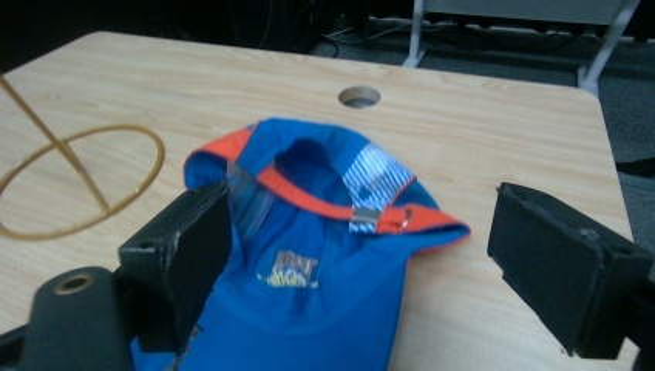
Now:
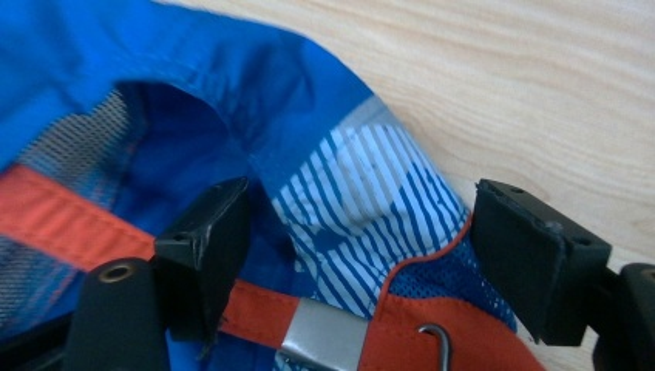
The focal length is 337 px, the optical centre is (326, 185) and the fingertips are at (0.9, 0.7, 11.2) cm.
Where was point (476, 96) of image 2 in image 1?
[419, 150]
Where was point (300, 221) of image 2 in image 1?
[353, 185]
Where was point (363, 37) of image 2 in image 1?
[368, 133]
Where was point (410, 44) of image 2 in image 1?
[388, 133]
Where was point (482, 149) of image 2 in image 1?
[423, 167]
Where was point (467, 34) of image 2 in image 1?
[412, 128]
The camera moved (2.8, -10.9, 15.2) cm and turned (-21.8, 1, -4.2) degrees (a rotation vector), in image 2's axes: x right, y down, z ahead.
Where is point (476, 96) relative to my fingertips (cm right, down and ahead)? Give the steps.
Match in image 1: (419, 150)
Lens distortion: small
Without the rotation = (419, 150) rotated by (21.8, -1, 4.2) degrees = (431, 17)
Parallax in y = 17 − 96 = -79 px
Pixels from centre = 17 − 185 = -168 px
Depth = (focal length × move down − pixels from centre × move ahead) / parallax = (337 × (-10.9) − (-168) × 15.2) / (-79) = (-3673.3 − (-2553.6)) / (-79) = -1119.7 / (-79) = 14.2 cm
Right of the camera = (x − centre x) × depth / focal length = (476 − 326) × 14.2 / 337 = 6.3 cm
Down from the camera = (y − centre y) × depth / focal length = (96 − 185) × 14.2 / 337 = -3.8 cm
From the fingertips = (right, down, depth) − fingertips = (6.3, -3.8, 14.2) − (0.9, 0.7, 11.2) = (5.4, -4.5, 3.0) cm
If I closed now, would that point be between the fingertips? no
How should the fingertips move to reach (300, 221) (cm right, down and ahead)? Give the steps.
Match in image 1: (353, 185)
Lens distortion: small
Without the rotation = (353, 185) rotated by (21.8, -1, 4.2) degrees = (354, 52)
Parallax in y = 52 − 221 = -169 px
Pixels from centre = 52 − 185 = -133 px
Depth = (focal length × move down − pixels from centre × move ahead) / parallax = (337 × (-10.9) − (-133) × 15.2) / (-169) = (-3673.3 − (-2021.6)) / (-169) = -1651.7 / (-169) = 9.8 cm
Right of the camera = (x − centre x) × depth / focal length = (300 − 326) × 9.8 / 337 = -0.8 cm
Down from the camera = (y − centre y) × depth / focal length = (221 − 185) × 9.8 / 337 = 1.0 cm
From the fingertips = (right, down, depth) − fingertips = (-0.8, 1.0, 9.8) − (0.9, 0.7, 11.2) = (-1.7, 0.3, -1.4) cm
If I closed now, would that point be between the fingertips? yes
